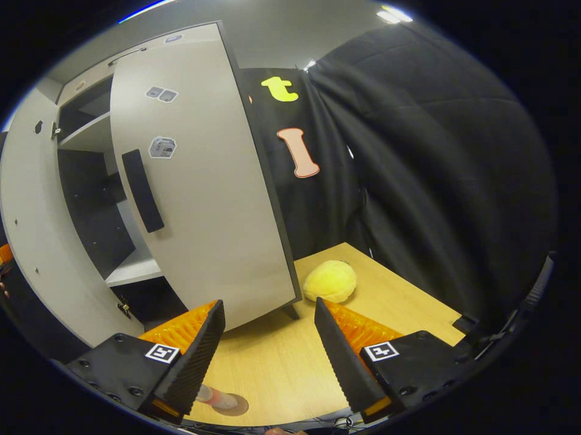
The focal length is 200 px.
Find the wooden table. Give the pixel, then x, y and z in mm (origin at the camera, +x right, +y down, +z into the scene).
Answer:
(275, 363), at (-25, 431, 365)

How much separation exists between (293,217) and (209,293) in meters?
0.679

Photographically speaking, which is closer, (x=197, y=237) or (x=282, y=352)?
(x=197, y=237)

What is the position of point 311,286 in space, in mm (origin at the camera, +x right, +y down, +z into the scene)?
(76, 260, 602)

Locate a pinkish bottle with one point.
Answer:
[216, 397]

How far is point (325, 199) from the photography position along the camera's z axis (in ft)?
3.451

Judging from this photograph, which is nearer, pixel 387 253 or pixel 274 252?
pixel 274 252

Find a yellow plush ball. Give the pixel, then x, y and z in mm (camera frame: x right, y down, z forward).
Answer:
[329, 281], at (128, 230, 573)

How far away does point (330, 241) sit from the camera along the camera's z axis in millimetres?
1081

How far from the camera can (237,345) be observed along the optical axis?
1.459 ft

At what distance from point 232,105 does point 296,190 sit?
67.1 centimetres

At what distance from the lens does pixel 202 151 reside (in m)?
0.278

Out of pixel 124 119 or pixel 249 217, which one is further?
pixel 249 217

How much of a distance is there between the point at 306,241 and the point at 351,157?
0.599 metres

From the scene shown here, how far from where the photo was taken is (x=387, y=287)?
22.91 inches

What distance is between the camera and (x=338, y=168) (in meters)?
1.043

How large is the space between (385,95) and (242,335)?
4.032 ft

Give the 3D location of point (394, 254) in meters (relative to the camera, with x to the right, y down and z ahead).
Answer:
(0.565, 0.216, 0.918)

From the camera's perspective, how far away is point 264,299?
40.5 centimetres

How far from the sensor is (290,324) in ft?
1.713
